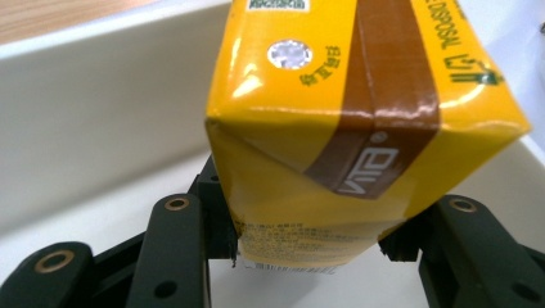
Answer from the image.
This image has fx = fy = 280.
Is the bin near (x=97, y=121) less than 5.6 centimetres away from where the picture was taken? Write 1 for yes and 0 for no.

0

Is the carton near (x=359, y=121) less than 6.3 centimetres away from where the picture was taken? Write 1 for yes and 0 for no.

1

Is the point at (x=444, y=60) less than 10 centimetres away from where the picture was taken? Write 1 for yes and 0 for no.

1

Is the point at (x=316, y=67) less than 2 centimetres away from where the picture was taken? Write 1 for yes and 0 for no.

0

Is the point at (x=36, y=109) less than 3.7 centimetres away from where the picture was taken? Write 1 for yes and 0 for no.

0

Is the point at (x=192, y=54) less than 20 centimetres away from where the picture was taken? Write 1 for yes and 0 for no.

1

